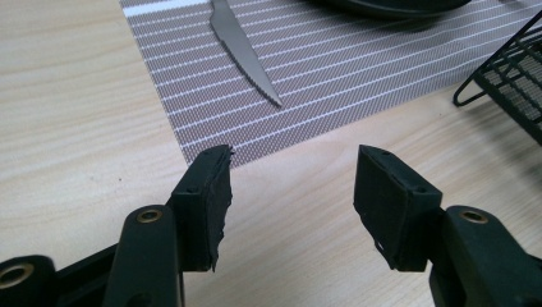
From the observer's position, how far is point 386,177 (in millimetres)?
82

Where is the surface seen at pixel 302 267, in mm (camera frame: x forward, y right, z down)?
(140, 17, 58)

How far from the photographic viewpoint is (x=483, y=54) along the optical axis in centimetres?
24.1

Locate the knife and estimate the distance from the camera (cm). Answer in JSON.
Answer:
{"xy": [244, 50], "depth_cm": 20.7}

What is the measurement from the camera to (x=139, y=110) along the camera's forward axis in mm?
173

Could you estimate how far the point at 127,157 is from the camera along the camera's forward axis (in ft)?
0.515

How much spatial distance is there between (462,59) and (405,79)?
0.066m

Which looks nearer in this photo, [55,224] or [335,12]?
[55,224]

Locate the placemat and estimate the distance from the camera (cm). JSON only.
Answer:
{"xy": [332, 70], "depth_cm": 21.0}

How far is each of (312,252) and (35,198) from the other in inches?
5.72

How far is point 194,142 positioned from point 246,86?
2.19 inches

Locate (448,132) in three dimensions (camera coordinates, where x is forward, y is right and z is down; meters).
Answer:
(0.194, 0.126, -0.014)

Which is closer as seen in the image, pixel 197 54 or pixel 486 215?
pixel 486 215

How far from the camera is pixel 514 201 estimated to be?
173 mm

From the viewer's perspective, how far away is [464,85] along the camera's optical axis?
0.196 metres

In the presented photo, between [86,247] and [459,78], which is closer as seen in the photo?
[86,247]

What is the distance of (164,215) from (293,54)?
0.579ft

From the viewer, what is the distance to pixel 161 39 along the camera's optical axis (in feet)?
0.673

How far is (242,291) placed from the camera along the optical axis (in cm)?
13.2
